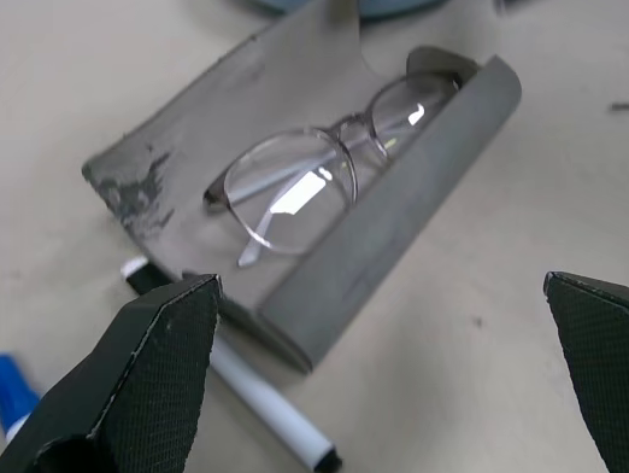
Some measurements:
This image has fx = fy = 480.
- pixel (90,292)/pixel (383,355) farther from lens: pixel (90,292)
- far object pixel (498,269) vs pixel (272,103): pixel (272,103)
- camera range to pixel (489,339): 6 inches
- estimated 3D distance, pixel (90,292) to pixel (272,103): 4 inches
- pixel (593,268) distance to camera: 7 inches
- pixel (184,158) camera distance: 8 inches
